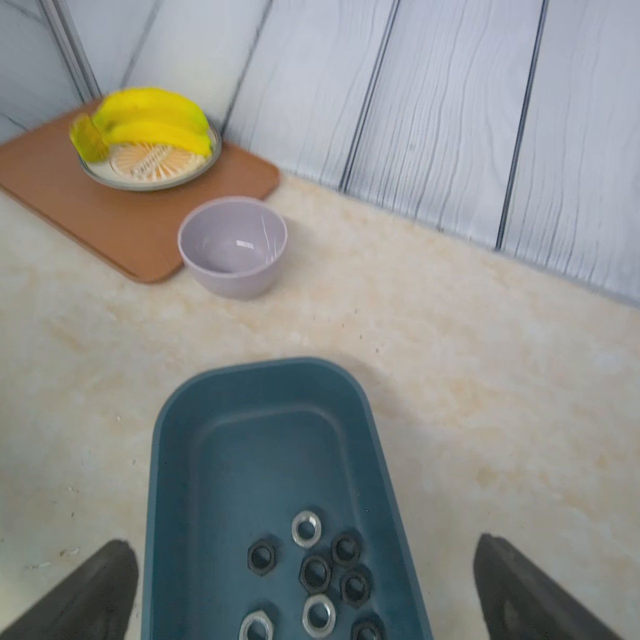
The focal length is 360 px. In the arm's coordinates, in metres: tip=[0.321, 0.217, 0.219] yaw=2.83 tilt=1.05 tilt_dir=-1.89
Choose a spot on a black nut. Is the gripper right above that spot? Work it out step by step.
Black nut: pixel (316, 572)
Where the gripper would land: (302, 578)
Gap right in the picture ≈ 0.010 m
Gap up in the picture ≈ 0.004 m
Picture right, in the arm's axes = (cos(yaw), sin(yaw)) = (cos(2.83), sin(2.83)) = (-0.952, 0.307)
Picture up, in the arm's axes = (-sin(yaw), cos(yaw)) = (-0.307, -0.952)
Move = gap right · picture right + gap up · picture up = 0.010 · (-0.952, 0.307) + 0.004 · (-0.307, -0.952) = (-0.011, -0.001) m
New position = tip + move = (0.321, 0.217) + (-0.011, -0.001) = (0.310, 0.216) m
Length of the move = √((-0.011)² + (-0.001)²) = 0.011 m
Lined up (within 0.02 m)? 0.011 < 0.02, so yes
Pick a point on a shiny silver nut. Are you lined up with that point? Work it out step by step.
Shiny silver nut: pixel (305, 523)
Where the gripper would land: (302, 578)
Gap right in the picture ≈ 0.001 m
Gap up in the picture ≈ 0.035 m
Picture right, in the arm's axes = (cos(yaw), sin(yaw)) = (cos(2.83), sin(2.83)) = (-0.952, 0.307)
Picture up, in the arm's axes = (-sin(yaw), cos(yaw)) = (-0.307, -0.952)
Move = gap right · picture right + gap up · picture up = 0.001 · (-0.952, 0.307) + 0.035 · (-0.307, -0.952) = (-0.012, -0.033) m
New position = tip + move = (0.321, 0.217) + (-0.012, -0.033) = (0.309, 0.184) m
Length of the move = √((-0.012)² + (-0.033)²) = 0.035 m
Lined up (within 0.02 m)? 0.035 ≥ 0.02, so no
